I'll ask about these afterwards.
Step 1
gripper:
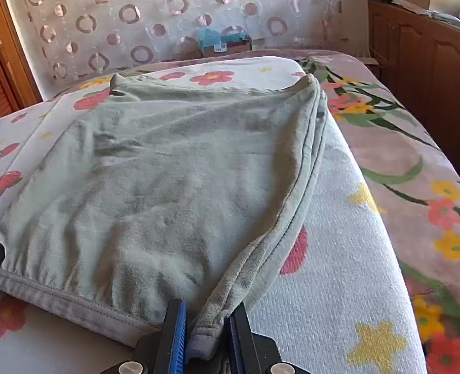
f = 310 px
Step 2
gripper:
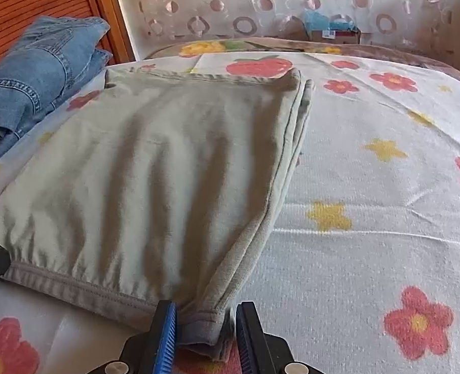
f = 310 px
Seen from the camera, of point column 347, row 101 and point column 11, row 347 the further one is point column 347, row 101.
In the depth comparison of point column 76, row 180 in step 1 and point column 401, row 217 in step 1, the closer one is point column 76, row 180 in step 1.
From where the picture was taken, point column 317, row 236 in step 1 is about 0.16m away.
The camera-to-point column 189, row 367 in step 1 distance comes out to 0.10m.
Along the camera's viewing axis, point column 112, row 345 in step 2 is 0.12m out.
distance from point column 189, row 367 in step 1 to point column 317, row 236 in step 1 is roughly 0.09m
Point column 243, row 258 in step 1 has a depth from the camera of 0.14m.
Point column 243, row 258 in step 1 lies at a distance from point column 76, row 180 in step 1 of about 0.15m.
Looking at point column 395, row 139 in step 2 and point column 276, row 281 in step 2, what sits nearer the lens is point column 276, row 281 in step 2.
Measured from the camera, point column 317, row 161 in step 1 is 0.20m away.
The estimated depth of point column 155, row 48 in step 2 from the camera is 2.18m.
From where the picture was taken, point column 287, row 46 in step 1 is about 2.00m away.
